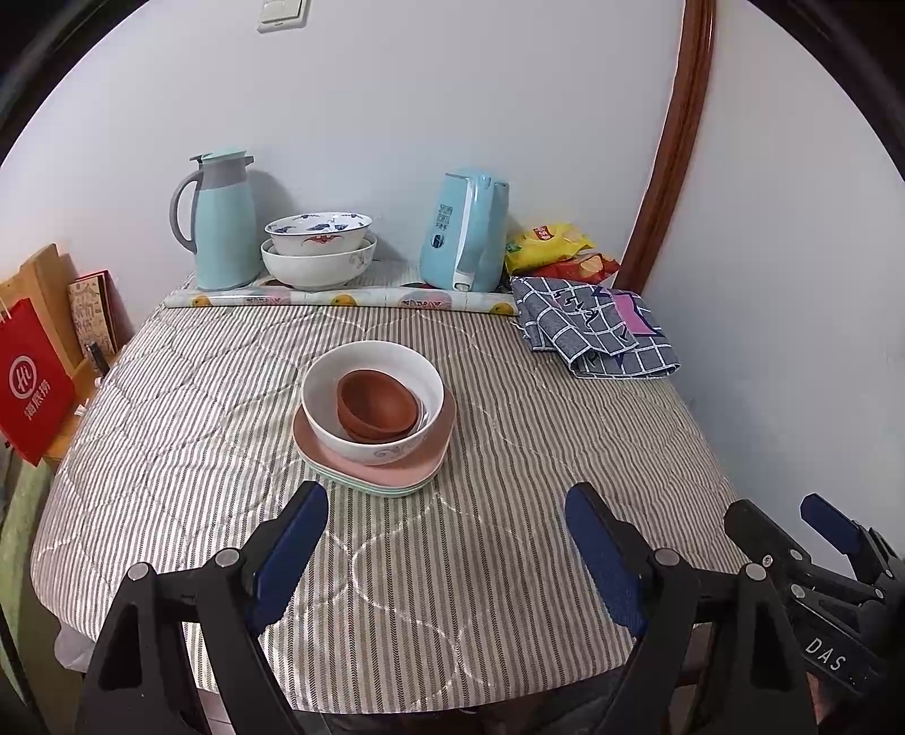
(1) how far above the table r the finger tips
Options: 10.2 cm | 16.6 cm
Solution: 16.6 cm
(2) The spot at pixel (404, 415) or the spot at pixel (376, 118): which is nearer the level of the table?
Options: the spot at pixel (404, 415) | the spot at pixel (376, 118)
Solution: the spot at pixel (404, 415)
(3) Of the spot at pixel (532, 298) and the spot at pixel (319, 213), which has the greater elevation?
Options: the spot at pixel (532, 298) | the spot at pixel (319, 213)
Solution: the spot at pixel (319, 213)
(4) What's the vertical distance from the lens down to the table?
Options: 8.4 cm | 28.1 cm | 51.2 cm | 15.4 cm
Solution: 28.1 cm
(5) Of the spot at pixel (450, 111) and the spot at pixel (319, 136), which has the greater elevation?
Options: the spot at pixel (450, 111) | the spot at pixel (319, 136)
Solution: the spot at pixel (450, 111)
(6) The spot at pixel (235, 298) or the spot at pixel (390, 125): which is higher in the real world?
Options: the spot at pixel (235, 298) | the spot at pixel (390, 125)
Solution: the spot at pixel (390, 125)
